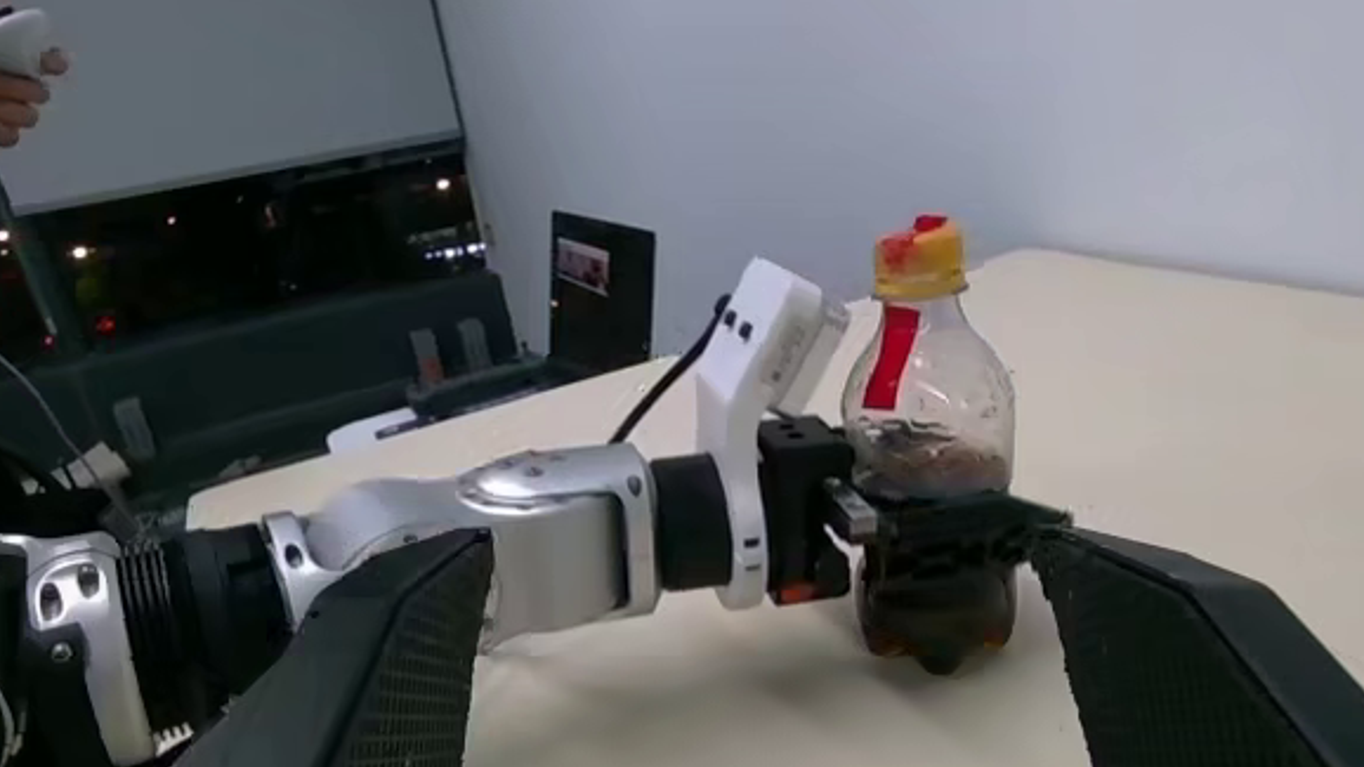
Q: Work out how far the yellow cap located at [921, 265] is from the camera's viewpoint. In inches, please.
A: 11.8in
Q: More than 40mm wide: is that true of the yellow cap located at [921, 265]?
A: No
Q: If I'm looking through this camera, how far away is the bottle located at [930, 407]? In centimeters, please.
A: 30.9cm
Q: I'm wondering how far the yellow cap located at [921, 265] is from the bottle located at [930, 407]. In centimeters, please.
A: 4.6cm
